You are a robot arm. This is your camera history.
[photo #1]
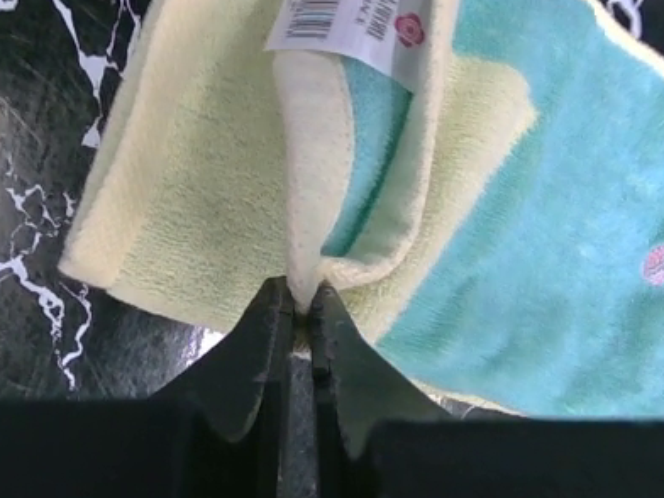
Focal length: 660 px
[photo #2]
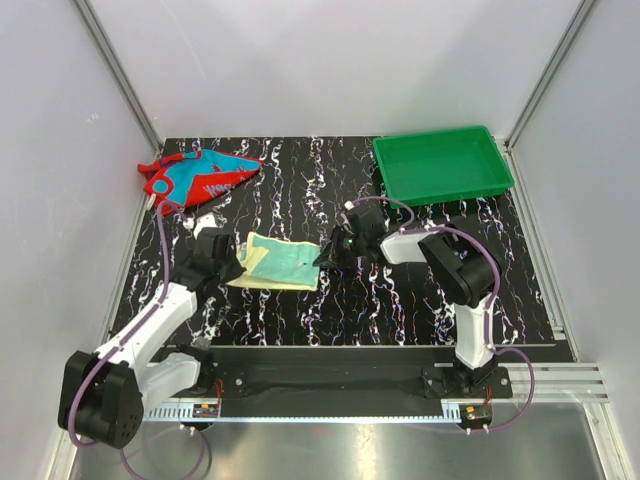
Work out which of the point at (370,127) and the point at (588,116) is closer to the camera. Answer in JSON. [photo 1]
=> {"answer": "point at (370,127)"}
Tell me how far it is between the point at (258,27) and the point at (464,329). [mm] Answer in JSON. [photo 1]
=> {"answer_mm": 107}
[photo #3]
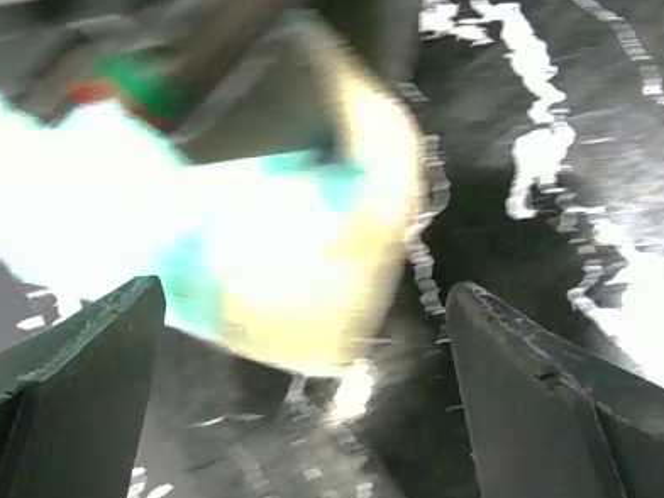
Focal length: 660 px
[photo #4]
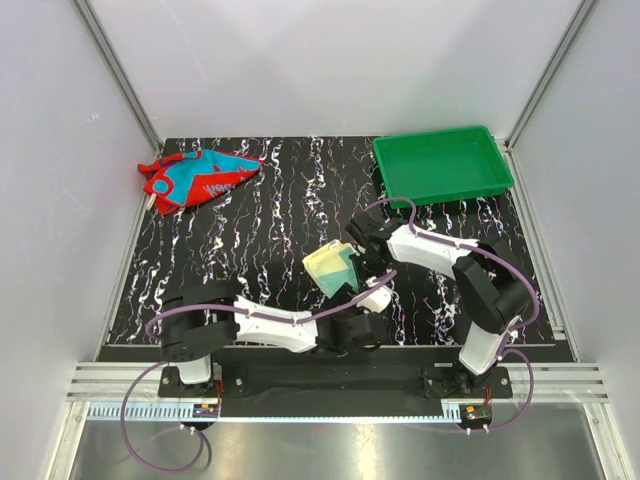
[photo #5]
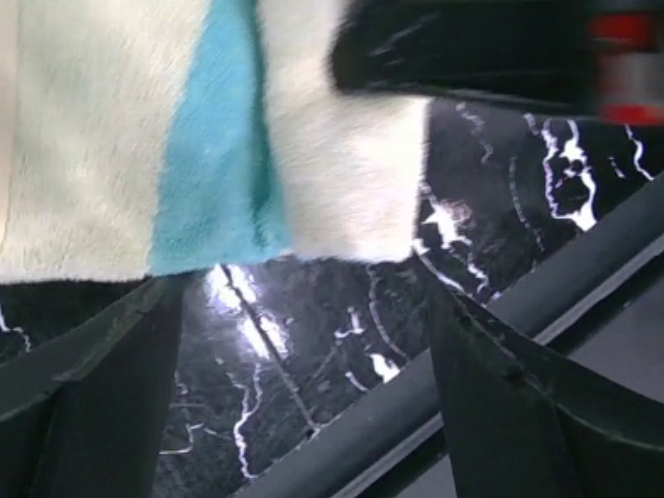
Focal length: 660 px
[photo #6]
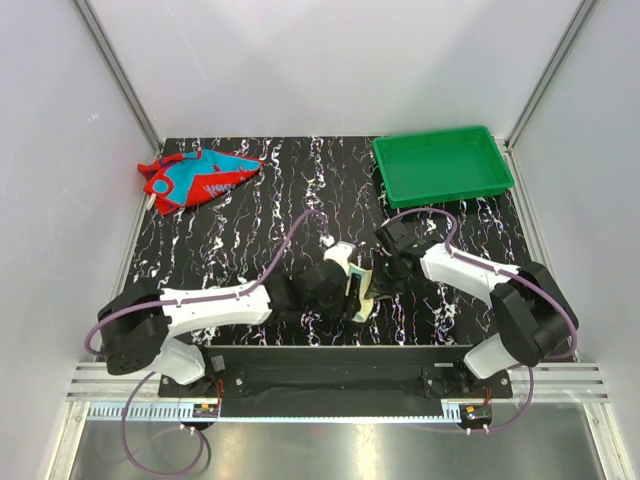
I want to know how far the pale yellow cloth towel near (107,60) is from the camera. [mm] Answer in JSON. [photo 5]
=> {"answer_mm": 172}
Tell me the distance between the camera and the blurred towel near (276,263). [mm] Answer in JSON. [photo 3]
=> {"answer_mm": 148}
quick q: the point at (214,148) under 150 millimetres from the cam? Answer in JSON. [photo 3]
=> {"answer": true}
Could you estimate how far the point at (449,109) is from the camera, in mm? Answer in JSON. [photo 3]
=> {"answer_mm": 160}
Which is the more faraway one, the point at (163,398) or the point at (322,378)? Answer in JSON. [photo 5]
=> {"answer": "point at (322,378)"}
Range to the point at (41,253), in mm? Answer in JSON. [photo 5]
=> {"answer_mm": 173}
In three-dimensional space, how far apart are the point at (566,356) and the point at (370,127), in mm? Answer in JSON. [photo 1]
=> {"answer_mm": 112}
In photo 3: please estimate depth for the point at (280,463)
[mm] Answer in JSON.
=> {"answer_mm": 176}
